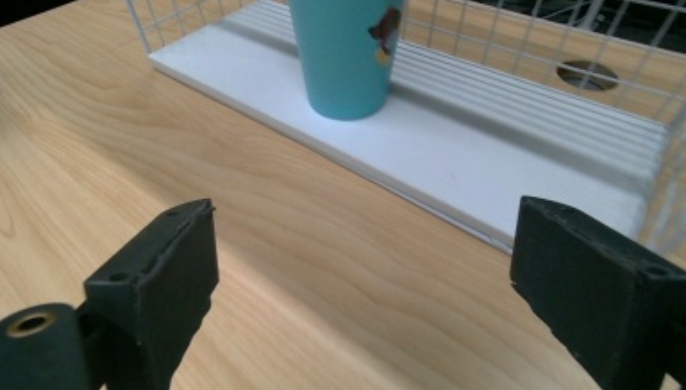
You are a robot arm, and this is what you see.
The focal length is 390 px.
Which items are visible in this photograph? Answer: A teal cup, a white wire rack with a white base, a wood-grain table with a round hole, and two black gripper fingers are visible.
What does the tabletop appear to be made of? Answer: Light wood or wood laminate
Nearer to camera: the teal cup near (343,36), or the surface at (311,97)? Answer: The teal cup near (343,36) is nearer the lens.
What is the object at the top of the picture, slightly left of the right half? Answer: It is a teal cup.
